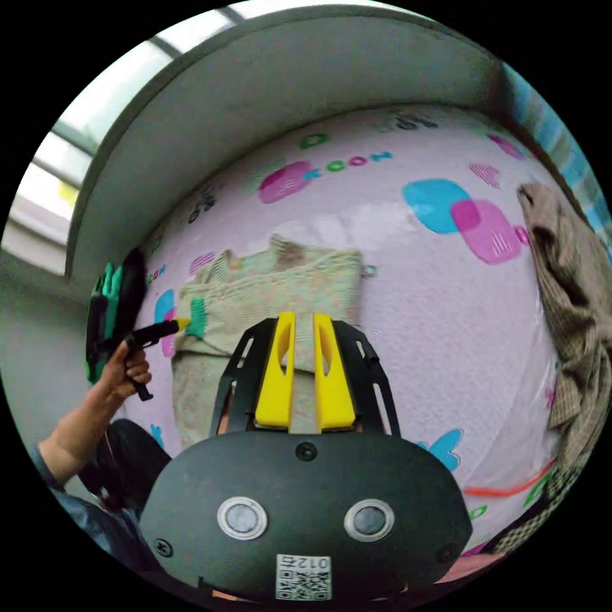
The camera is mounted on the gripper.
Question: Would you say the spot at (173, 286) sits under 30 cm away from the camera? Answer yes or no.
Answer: no

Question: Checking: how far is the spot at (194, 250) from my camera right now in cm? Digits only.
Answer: 38.2

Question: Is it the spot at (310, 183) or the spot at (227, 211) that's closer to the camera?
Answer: spot at (310, 183)

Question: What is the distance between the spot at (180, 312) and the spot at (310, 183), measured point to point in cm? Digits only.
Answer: 37.4

